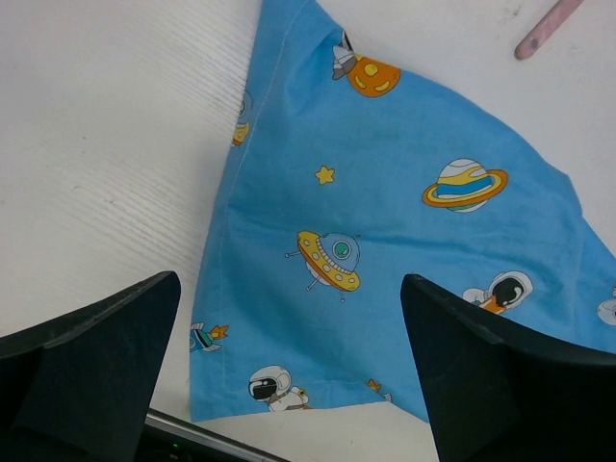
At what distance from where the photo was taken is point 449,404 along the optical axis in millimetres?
100

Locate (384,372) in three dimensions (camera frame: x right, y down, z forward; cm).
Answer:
(6.6, 11.1, 30.8)

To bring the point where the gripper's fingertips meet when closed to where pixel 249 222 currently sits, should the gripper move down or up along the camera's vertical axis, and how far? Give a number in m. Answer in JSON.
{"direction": "up", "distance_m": 0.027}

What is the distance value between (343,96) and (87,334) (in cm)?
21.1

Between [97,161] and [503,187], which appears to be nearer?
[97,161]

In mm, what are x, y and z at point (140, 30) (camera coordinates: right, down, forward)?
(-104, -131, 236)

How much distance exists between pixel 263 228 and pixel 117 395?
0.182 meters

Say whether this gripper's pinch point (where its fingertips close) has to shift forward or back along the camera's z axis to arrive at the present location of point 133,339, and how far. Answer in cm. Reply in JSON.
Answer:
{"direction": "back", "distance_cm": 4.0}

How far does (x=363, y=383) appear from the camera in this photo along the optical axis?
325 mm

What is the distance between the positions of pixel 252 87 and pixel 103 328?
20.4 centimetres

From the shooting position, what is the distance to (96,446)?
91 mm

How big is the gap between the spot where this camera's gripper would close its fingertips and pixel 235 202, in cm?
13.5

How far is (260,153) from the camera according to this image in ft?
0.842

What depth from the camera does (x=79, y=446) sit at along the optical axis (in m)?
0.084

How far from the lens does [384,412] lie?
346 millimetres

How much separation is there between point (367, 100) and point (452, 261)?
13.8 centimetres

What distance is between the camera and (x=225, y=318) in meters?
0.293

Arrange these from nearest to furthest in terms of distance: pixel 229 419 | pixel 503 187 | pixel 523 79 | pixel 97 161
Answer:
pixel 97 161, pixel 503 187, pixel 523 79, pixel 229 419

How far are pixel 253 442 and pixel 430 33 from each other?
360 millimetres

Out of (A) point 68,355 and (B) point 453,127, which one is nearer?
(A) point 68,355

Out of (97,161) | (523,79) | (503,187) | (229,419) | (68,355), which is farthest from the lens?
(229,419)

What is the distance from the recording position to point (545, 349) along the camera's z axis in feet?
0.236

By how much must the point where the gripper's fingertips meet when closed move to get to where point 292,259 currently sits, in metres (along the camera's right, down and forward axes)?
(-0.003, 0.000, 0.130)

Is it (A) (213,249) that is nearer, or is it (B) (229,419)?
(A) (213,249)

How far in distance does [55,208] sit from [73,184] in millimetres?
21

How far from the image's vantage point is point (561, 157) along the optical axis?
12.39 inches

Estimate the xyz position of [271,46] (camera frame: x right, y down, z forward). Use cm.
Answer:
(-2.2, -12.7, 24.9)
